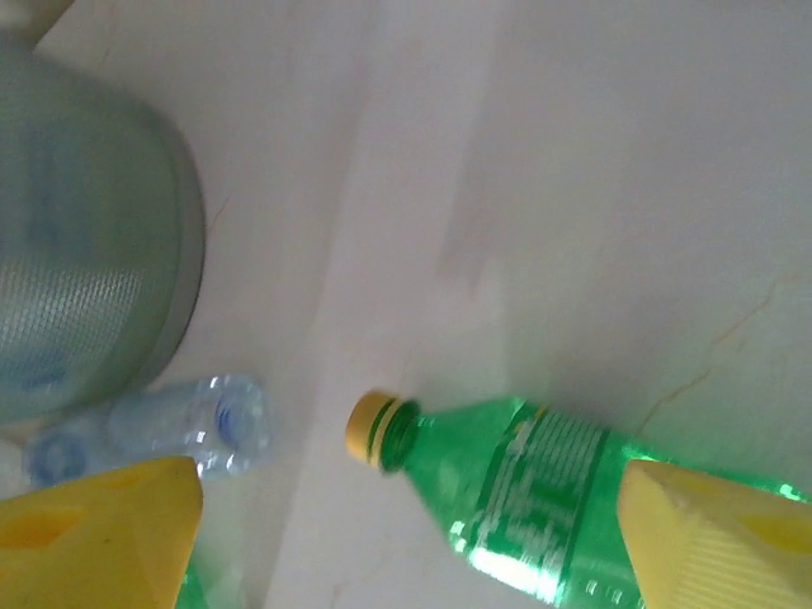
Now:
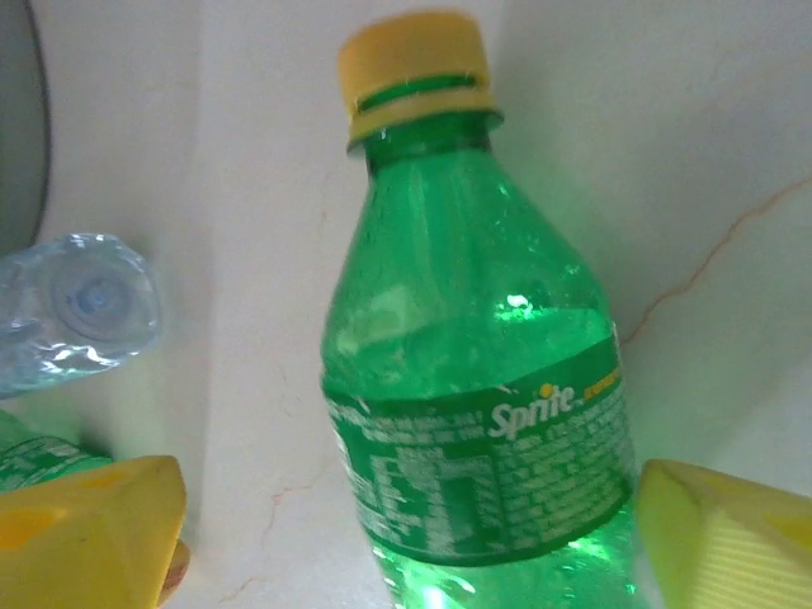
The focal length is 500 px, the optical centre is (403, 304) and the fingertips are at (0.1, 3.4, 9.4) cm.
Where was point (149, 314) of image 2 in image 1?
[261, 436]
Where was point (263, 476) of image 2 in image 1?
[327, 570]
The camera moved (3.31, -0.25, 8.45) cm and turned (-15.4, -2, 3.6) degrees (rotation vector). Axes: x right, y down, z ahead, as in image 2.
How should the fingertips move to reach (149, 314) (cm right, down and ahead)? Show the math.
In image 1: (261, 436)
Lens distortion: small
Without the rotation = (261, 436) rotated by (15.4, 2, -3.6) degrees = (288, 306)
Parallax in x = 288 - 149 = 139 px
Pixels from centre = 288 - 403 = -115 px
Depth = (focal length * move right - pixels from centre * move ahead) / parallax = (500 * 3.31 - (-115) * 8.45) / 139 = (1655 - (-971.75)) / 139 = 2626.75 / 139 = 18.9 cm
Right of the camera = (x - centre x) * depth / focal length = (149 - 403) * 18.9 / 500 = -9.6 cm
Down from the camera = (y - centre y) * depth / focal length = (314 - 304) * 18.9 / 500 = 0.4 cm
From the fingertips = (right, down, depth) - fingertips = (-9.6, 0.4, 18.9) - (0.1, 3.4, 9.4) = (-9.7, -3.0, 9.5) cm
If I closed now, would that point be between the fingertips? no
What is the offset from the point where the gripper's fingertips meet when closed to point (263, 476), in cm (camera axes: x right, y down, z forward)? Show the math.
In image 1: (327, 570)
Lens distortion: small
Without the rotation = (327, 570) rotated by (15.4, 2, -3.6) degrees = (362, 418)
Parallax in x = 362 - 263 = 99 px
Pixels from centre = 362 - 403 = -41 px
Depth = (focal length * move right - pixels from centre * move ahead) / parallax = (500 * 3.31 - (-41) * 8.45) / 99 = (1655 - (-346.45)) / 99 = 2001.45 / 99 = 20.2 cm
Right of the camera = (x - centre x) * depth / focal length = (263 - 403) * 20.2 / 500 = -5.7 cm
Down from the camera = (y - centre y) * depth / focal length = (476 - 304) * 20.2 / 500 = 6.9 cm
From the fingertips = (right, down, depth) - fingertips = (-5.7, 6.9, 20.2) - (0.1, 3.4, 9.4) = (-5.8, 3.5, 10.8) cm
If I closed now, would that point be between the fingertips? no
